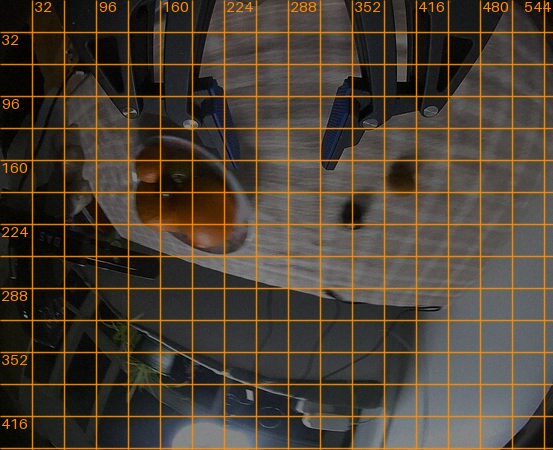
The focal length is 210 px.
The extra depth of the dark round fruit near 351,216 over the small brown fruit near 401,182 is 4.8 cm.
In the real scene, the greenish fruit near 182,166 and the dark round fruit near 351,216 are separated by 17.0 cm, point to point.
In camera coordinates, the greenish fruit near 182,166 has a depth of 18.3 cm.
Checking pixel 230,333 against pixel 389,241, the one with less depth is pixel 389,241.
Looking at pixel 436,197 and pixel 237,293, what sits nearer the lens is pixel 436,197.
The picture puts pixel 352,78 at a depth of 6.3 cm.
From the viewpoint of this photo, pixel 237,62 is 13.3 cm away.
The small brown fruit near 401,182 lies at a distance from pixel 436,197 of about 5.2 cm.
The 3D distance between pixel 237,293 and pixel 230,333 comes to 13.7 cm.
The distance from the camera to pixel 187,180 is 19.1 cm.
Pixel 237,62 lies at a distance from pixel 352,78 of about 11.7 cm.
